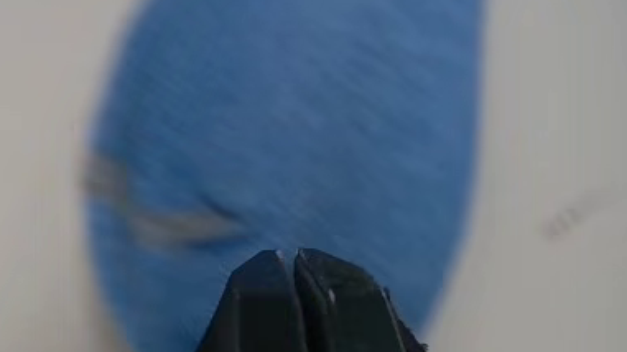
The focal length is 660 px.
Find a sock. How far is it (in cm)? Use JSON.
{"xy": [288, 109], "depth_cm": 13.0}
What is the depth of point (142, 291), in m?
0.112
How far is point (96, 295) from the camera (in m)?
0.112
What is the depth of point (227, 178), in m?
0.121
